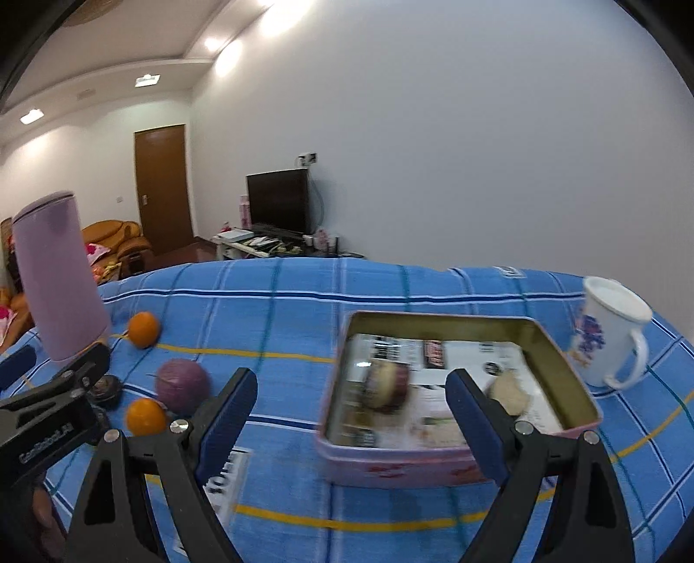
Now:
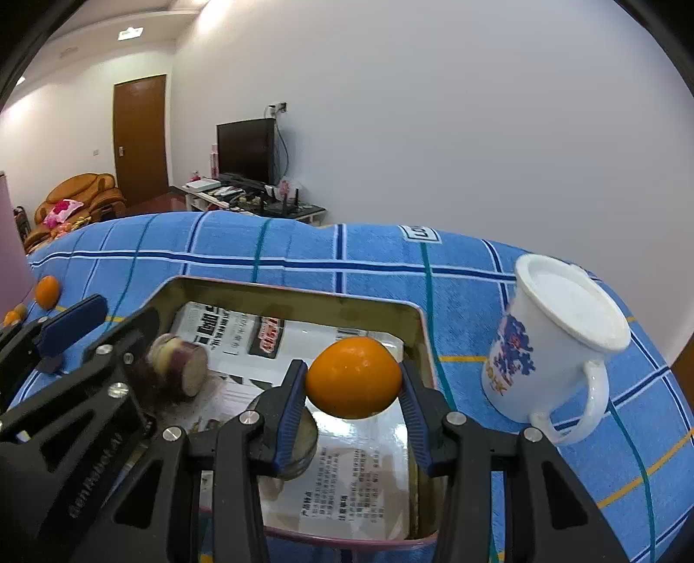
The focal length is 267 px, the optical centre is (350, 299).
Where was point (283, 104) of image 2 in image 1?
[313, 155]
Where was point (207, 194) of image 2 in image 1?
[242, 244]
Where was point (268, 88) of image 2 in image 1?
[295, 138]
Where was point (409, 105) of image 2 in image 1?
[437, 152]
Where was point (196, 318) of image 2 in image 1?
[368, 347]
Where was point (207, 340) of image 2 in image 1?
hidden
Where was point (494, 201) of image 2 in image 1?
[522, 234]
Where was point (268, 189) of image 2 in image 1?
[307, 238]
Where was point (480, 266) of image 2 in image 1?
[552, 290]
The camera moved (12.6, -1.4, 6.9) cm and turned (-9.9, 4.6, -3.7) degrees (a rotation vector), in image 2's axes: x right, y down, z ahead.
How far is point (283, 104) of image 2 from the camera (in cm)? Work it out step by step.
Same point in image 1: (313, 155)
Lens distortion: too large to triangulate
Depth by eye: about 132.4 cm
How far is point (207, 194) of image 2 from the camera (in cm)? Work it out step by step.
Same point in image 1: (242, 244)
Lens distortion: too large to triangulate
Depth by eye: about 168.1 cm
